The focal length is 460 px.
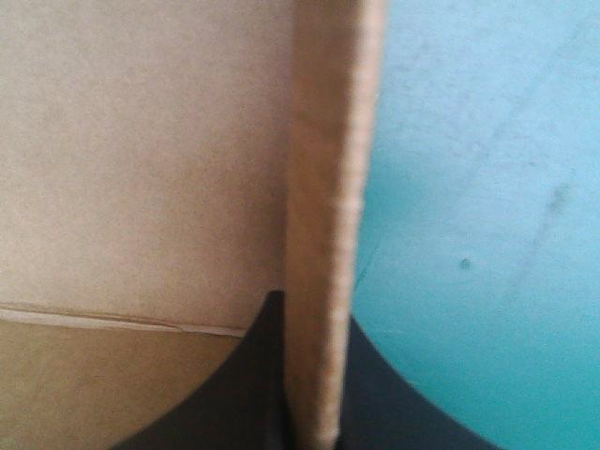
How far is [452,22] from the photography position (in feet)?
0.477

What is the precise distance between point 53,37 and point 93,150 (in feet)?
0.120

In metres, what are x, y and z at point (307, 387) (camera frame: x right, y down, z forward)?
(0.001, 0.030, 0.076)

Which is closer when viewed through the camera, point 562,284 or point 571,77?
point 571,77

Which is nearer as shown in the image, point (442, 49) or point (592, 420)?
point (442, 49)

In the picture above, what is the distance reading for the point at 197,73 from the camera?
0.491 ft

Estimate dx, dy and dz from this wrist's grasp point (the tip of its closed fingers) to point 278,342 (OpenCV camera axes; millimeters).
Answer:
(-5, -5, -31)

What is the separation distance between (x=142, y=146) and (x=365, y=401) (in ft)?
0.376

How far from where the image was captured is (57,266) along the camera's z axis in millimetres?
166

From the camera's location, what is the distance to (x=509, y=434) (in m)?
0.189

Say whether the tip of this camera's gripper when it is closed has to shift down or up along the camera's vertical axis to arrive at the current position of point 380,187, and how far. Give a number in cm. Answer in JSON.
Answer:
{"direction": "up", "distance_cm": 3.7}

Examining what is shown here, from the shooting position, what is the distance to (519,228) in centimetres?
16.4

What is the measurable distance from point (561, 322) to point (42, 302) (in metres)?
0.191

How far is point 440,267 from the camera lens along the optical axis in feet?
0.555

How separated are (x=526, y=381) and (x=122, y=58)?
0.616ft

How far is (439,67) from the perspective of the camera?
14.9cm

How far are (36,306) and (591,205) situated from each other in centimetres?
20.0

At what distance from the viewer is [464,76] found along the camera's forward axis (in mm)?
150

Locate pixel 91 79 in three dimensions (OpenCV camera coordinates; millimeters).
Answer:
(-67, -40, 151)

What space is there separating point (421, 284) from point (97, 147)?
12.3cm

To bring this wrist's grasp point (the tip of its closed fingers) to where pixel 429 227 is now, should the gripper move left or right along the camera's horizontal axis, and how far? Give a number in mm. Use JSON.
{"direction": "right", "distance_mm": 45}

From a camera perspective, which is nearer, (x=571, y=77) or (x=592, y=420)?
(x=571, y=77)

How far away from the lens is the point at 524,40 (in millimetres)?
147

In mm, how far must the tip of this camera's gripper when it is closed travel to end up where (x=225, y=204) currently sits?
55

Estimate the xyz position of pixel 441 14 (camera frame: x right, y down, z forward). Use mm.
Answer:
(44, -59, 145)
